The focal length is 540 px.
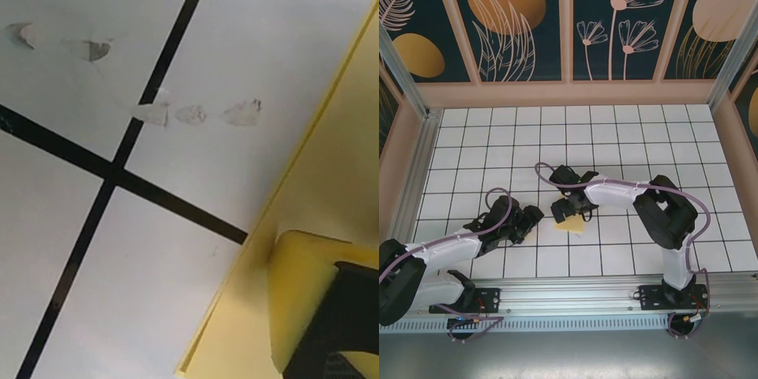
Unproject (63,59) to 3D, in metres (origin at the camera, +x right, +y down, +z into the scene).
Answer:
(-0.023, -0.024, 0.099)

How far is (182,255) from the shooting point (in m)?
0.141

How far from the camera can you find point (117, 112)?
0.366 feet

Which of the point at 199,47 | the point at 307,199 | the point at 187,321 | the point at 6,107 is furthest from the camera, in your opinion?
the point at 307,199

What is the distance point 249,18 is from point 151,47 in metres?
0.034

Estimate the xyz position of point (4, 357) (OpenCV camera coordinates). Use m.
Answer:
(-0.037, 0.034, 0.107)

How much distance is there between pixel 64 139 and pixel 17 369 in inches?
1.95

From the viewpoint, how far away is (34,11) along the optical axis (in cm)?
9.1

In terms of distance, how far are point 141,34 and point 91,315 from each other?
0.063m

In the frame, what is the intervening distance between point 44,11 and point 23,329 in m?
0.063

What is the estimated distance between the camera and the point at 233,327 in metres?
0.170

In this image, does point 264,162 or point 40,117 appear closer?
point 40,117

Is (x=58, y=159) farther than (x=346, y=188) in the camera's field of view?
No

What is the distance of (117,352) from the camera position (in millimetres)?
133

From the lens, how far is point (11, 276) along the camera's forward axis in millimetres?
103

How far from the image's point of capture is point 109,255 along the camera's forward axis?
0.122 meters

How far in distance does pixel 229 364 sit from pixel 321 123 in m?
0.082

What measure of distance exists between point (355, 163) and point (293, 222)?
1.56 inches

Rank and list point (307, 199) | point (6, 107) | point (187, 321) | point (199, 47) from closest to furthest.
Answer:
point (6, 107) → point (199, 47) → point (187, 321) → point (307, 199)

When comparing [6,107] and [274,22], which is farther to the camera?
[274,22]

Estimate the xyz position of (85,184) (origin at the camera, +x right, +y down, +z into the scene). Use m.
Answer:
(-0.022, -0.001, 0.111)

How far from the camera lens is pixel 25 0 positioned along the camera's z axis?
89 millimetres

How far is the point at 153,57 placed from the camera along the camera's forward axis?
11.5 cm
